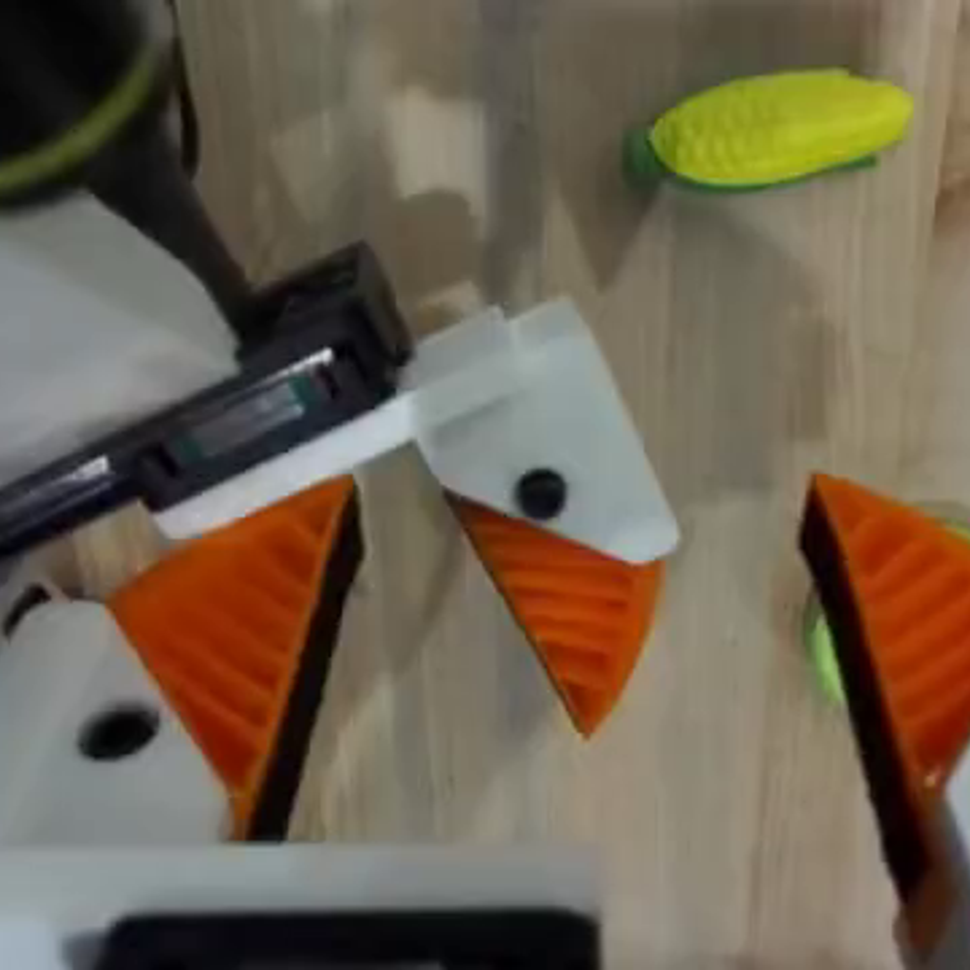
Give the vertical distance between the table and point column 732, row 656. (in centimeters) About 0.0 cm
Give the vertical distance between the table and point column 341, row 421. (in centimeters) About 18.8 cm
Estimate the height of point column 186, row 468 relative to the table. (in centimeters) About 19.2 cm
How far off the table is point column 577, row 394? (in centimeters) About 17.2 cm
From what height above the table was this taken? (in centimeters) About 35.0 cm
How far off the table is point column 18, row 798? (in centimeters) About 28.2 cm
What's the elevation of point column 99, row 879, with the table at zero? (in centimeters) About 29.1 cm
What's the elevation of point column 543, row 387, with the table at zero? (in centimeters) About 17.3 cm
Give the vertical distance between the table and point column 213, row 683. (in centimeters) About 26.3 cm
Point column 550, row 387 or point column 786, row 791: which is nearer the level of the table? Point column 786, row 791
